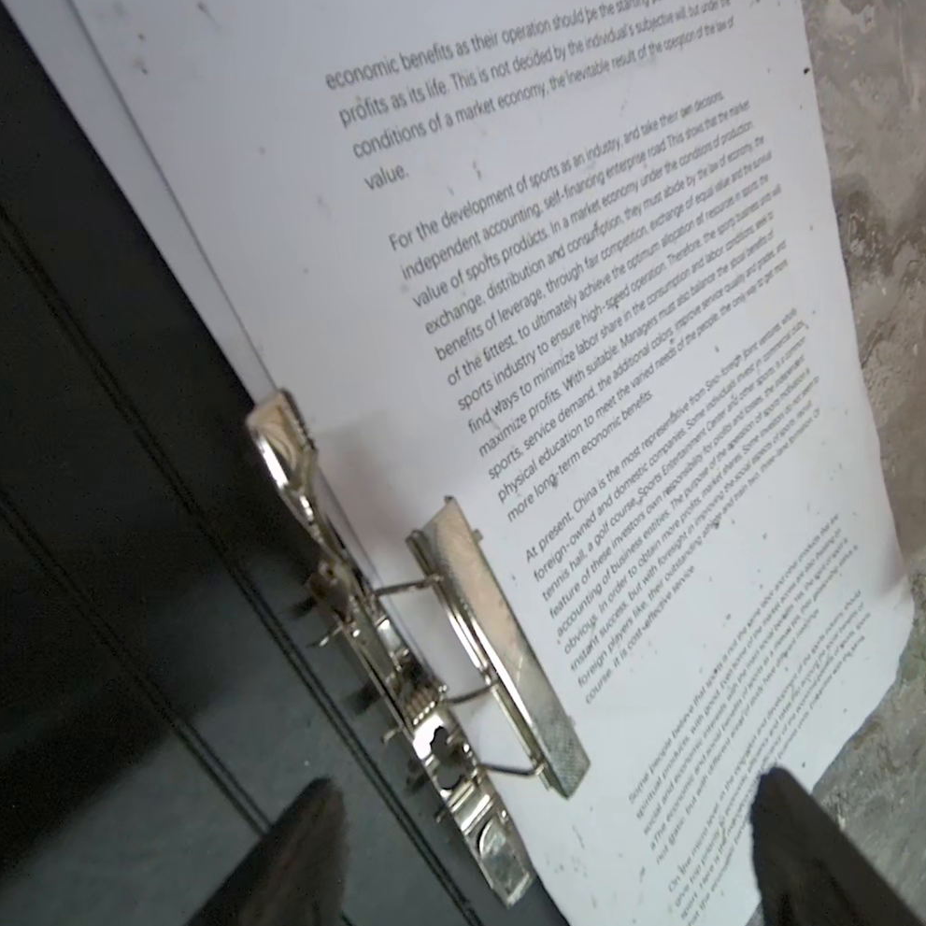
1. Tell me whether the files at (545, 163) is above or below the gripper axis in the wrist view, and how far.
up by 3.0 inches
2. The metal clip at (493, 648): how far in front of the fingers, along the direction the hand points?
1.6 inches
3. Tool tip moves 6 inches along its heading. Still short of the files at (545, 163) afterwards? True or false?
false
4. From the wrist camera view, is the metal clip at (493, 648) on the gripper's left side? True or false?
true
